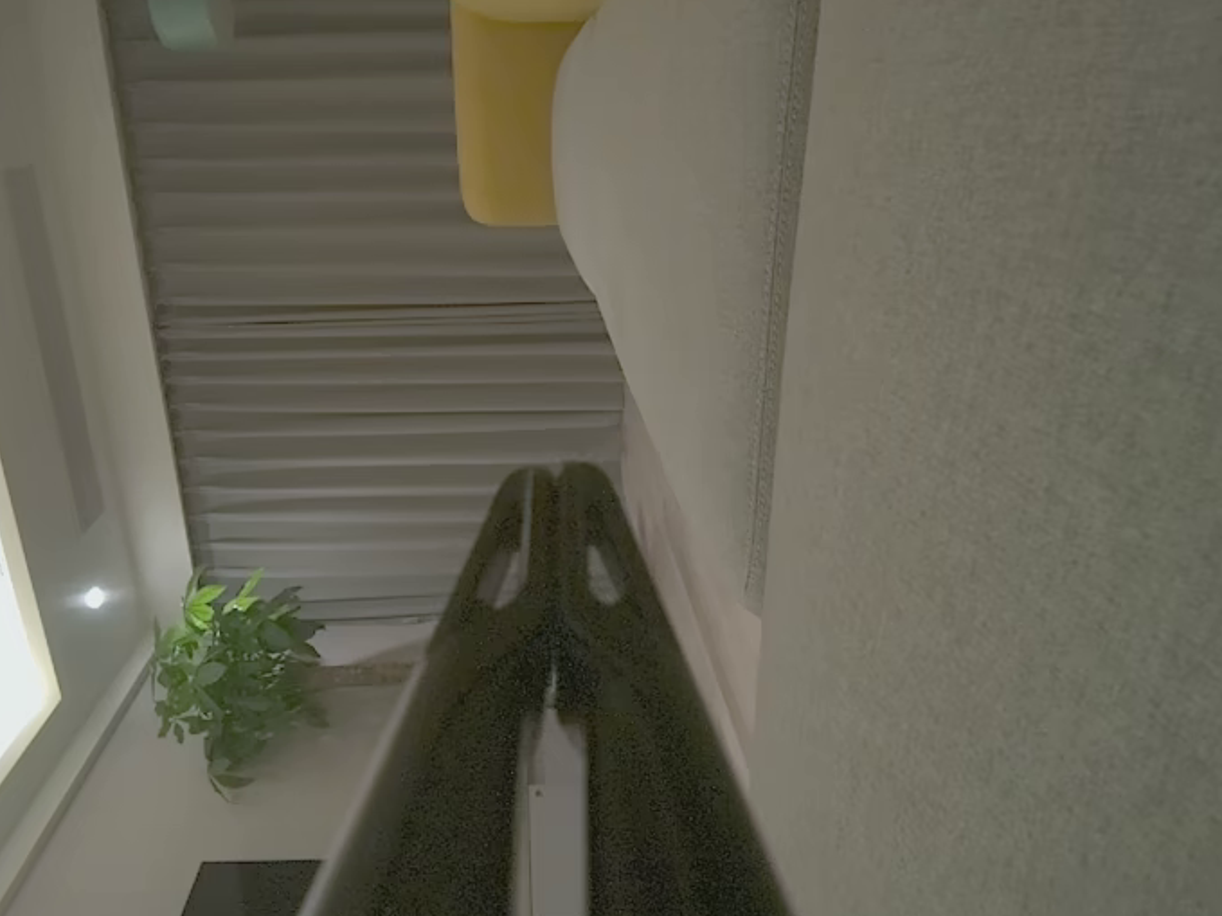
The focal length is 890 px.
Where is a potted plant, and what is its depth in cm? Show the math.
Pixel: (231, 675)
Opposite edges: (160, 728), (300, 617)
Size in the image = sqrt((300 - 160)^2 + (728 - 617)^2) = 179 px
True size ≈ 71.6 cm
Depth = focal length * true size / size in the image = 890 * 71.6 / 179 = 356.0 cm
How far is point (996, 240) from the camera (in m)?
0.212
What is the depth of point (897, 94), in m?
0.270
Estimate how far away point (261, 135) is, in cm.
352.8
